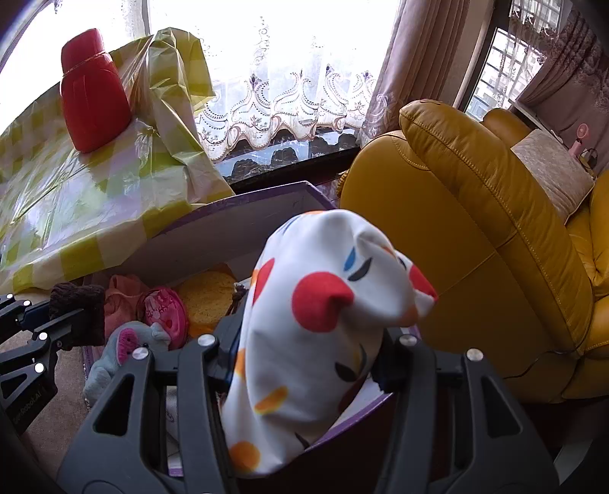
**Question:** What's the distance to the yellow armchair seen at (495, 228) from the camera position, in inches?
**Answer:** 11.0 in.

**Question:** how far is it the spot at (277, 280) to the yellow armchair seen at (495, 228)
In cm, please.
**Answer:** 36.8 cm.

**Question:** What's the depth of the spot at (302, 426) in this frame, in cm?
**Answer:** 6.0 cm.

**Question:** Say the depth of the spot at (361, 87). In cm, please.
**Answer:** 96.5 cm.

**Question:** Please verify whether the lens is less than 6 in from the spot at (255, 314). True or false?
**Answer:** True.

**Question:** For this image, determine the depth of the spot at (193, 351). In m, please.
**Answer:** 0.069 m.

